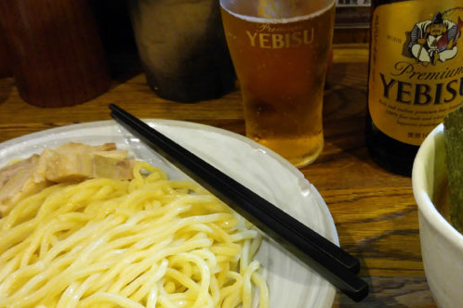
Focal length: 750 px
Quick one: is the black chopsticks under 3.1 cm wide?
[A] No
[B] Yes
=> [B] Yes
